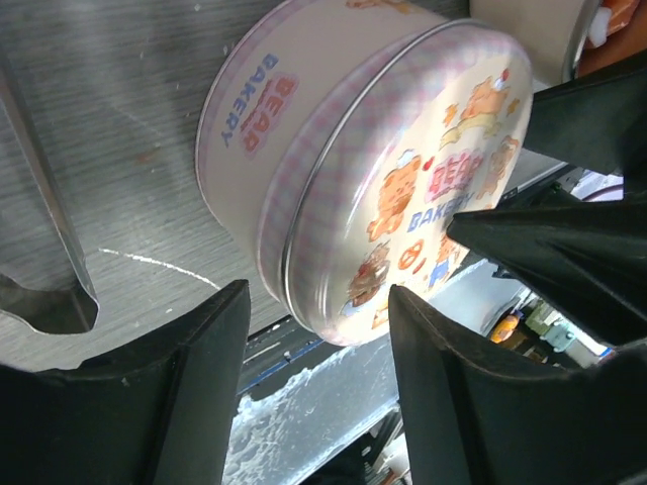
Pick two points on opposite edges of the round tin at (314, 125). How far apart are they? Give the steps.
Actual span: about 10.6 cm
Edge pixels: (222, 70), (456, 211)
Apparent span = sqrt((456 - 222)^2 + (211 - 70)^2) = 273 px
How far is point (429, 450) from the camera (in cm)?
9.3
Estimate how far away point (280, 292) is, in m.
0.14
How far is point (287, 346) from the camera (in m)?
0.33
